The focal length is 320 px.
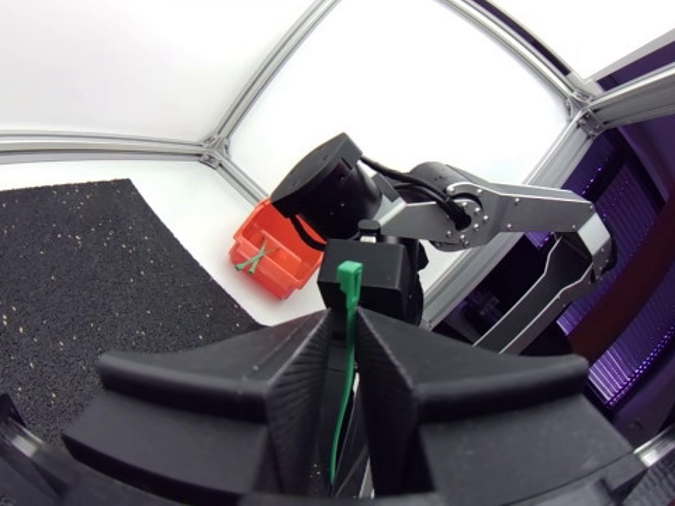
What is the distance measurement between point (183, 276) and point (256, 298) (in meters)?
0.143

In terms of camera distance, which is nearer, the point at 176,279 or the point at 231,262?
the point at 176,279

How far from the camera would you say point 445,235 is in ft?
0.763

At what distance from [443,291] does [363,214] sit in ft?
1.963

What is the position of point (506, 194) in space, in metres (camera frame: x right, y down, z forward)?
(0.149, -0.049, 0.249)

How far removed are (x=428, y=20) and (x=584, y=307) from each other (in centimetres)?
234.8

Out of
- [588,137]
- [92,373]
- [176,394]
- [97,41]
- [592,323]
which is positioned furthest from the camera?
[592,323]

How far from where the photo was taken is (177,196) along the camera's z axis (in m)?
0.589

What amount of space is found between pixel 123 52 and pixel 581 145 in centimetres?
100.0

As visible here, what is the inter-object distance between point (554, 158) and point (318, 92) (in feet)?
2.021

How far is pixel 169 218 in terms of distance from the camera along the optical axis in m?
0.514

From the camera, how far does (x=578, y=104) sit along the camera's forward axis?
1.813ft

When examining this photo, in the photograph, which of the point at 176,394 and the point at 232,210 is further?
the point at 232,210

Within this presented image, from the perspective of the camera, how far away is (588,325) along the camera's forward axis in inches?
69.99

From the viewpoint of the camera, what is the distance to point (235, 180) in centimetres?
81.7

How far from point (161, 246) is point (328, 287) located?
0.377 m

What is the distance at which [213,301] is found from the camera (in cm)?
43.0

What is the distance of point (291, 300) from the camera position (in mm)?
602

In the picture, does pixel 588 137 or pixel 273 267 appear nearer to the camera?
pixel 273 267

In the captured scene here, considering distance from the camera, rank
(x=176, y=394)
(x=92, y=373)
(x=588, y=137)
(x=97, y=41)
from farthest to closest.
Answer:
(x=588, y=137), (x=97, y=41), (x=92, y=373), (x=176, y=394)

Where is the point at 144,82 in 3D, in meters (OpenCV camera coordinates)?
(-0.384, -0.326, 0.476)

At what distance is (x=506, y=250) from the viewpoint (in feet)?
2.244

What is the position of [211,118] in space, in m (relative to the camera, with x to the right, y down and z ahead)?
(-0.338, -0.352, 0.748)
